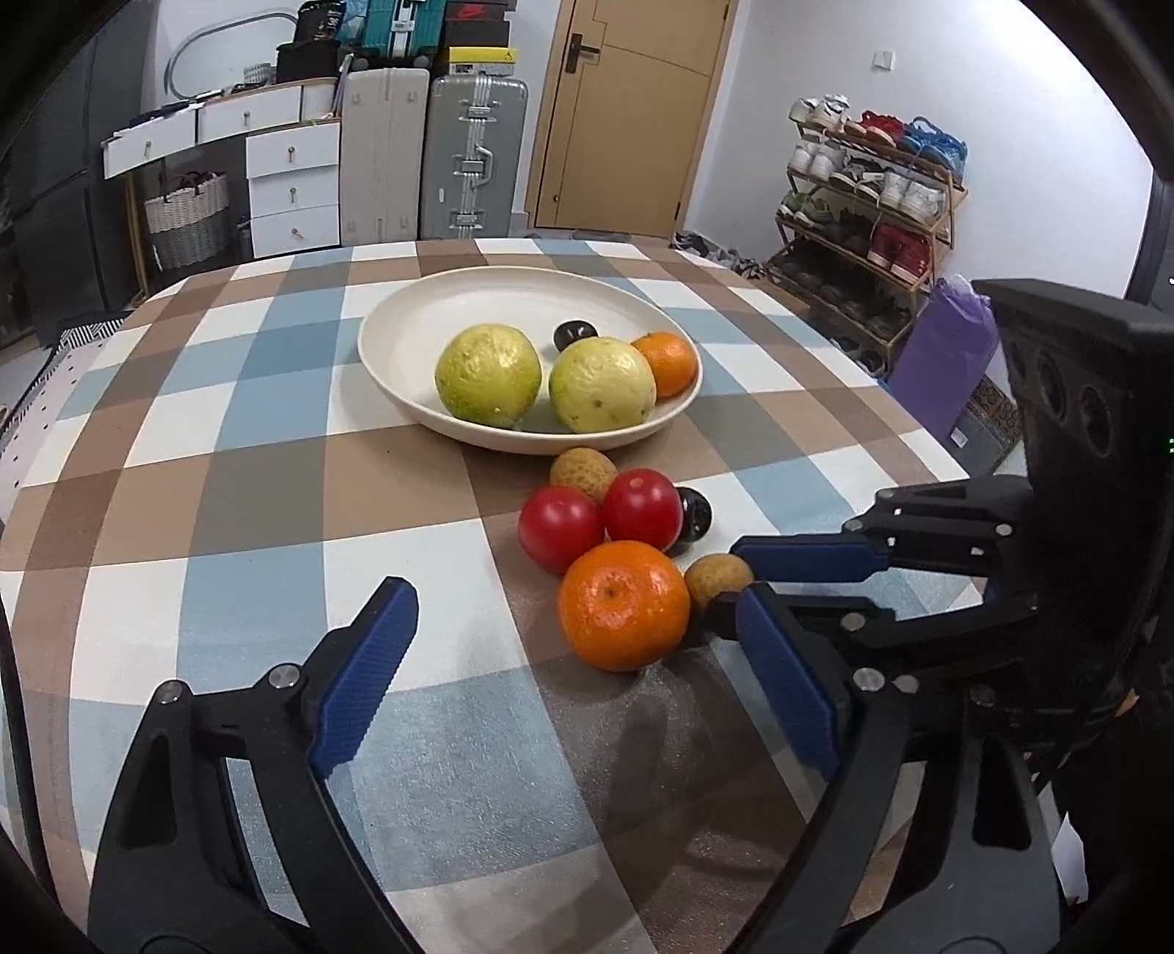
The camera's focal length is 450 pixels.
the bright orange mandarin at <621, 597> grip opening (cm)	4.0
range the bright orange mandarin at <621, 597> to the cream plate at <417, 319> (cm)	22.4
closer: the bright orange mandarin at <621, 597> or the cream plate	bright orange mandarin
